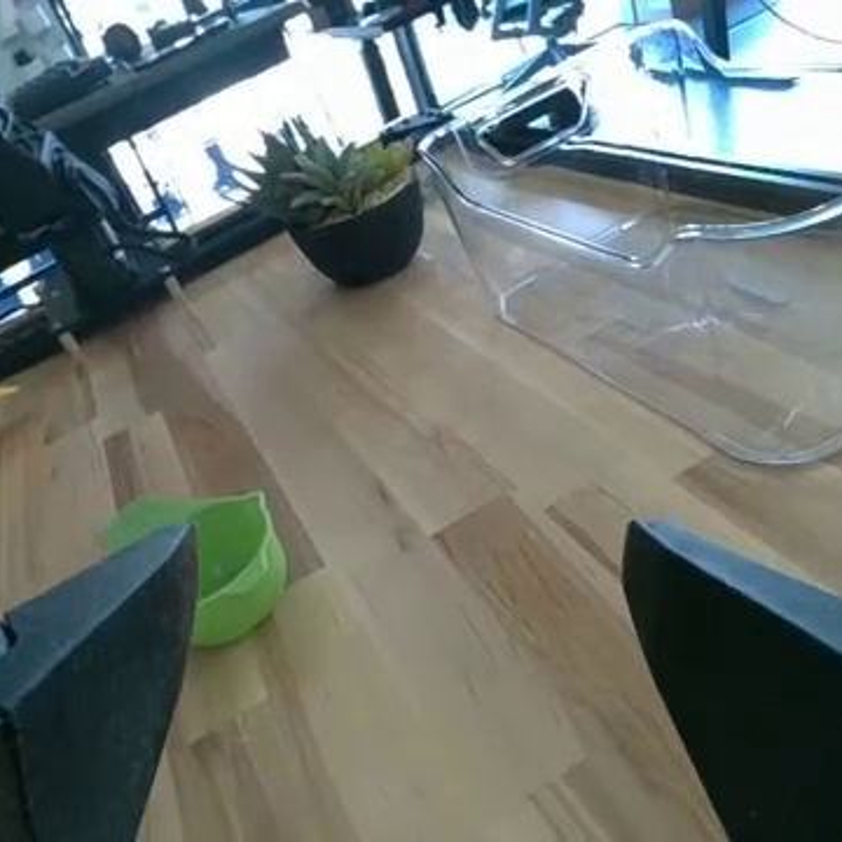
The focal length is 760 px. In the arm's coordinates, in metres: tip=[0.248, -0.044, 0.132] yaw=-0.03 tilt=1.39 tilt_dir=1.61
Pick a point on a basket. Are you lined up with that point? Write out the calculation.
Basket: at (777, 328)
Going straight down, the gripper lands: below the picture
Error right in the picture ≈ 0.151 m
Error up in the picture ≈ 0.239 m
Picture right, in the arm's axes = (cos(yaw), sin(yaw)) = (cos(-0.03), sin(-0.03)) = (1.000, -0.030)
Picture up, in the arm's axes = (-sin(yaw), cos(yaw)) = (0.030, 1.000)
Move = error right * picture right + error up * picture up = 0.151 * (1.000, -0.030) + 0.239 * (0.030, 1.000) = (0.158, 0.234) m
Target = tip + move = (0.248, -0.044) + (0.158, 0.234) = (0.406, 0.190) m
Distance to move = sqrt(0.158^2 + 0.234^2) = 0.282 m
Lined up (within 0.02 m)? 0.282 >= 0.02, so no
